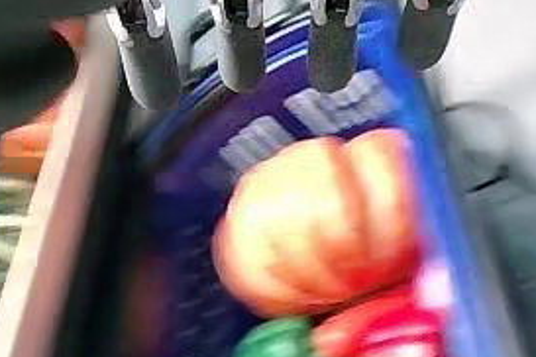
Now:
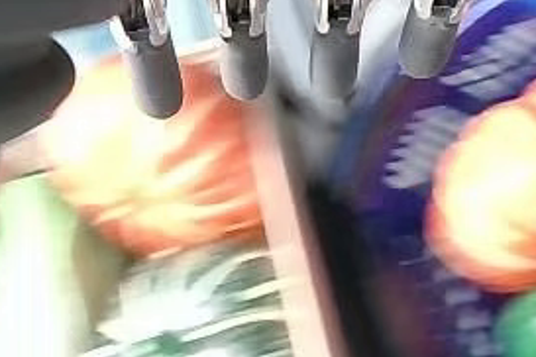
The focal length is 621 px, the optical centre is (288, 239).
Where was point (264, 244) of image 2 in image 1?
[34, 179]
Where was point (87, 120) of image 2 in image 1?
out of view
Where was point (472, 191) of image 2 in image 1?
[256, 204]
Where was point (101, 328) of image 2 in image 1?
out of view
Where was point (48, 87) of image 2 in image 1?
on the gripper
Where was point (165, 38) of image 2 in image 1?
on the gripper
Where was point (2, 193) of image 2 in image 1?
out of view
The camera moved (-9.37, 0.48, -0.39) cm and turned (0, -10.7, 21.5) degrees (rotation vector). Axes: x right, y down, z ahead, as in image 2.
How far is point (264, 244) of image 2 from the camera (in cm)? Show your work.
Match in image 1: (34, 179)
Lens distortion: small
Without the rotation = (34, 179) rotated by (0, 10.7, -21.5) degrees = (155, 253)
Disparity in x = 155 - 264 = -109 px
Pixels from centre = 155 - 288 = -133 px
Depth = (focal length * move right - pixels from centre * move ahead) / disparity = (621 * (-9.37) - (-133) * (-0.39)) / (-109) = (-5818.77 - 51.87) / (-109) = -5870.64 / (-109) = 53.9 cm
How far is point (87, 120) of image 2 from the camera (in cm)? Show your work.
Match in image 1: out of view, so can't triangulate
Estimated depth: about 58.5 cm
